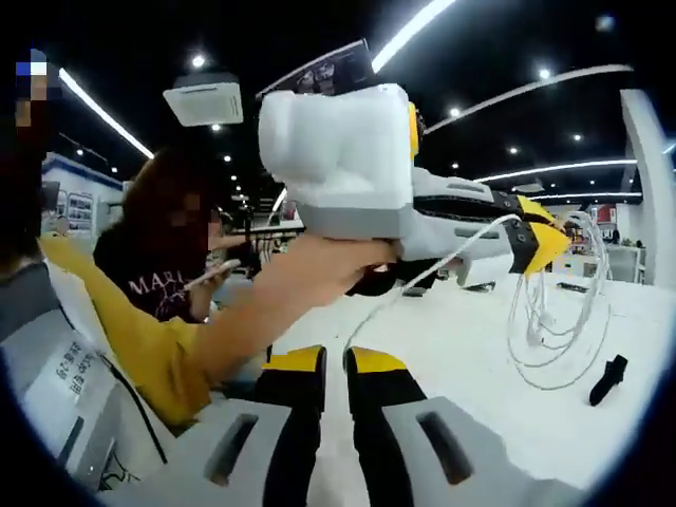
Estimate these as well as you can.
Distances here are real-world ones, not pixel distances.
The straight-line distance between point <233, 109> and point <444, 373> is 304.7 centimetres.
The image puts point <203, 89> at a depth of 160.7 centimetres.
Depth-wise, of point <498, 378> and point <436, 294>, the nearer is point <498, 378>.
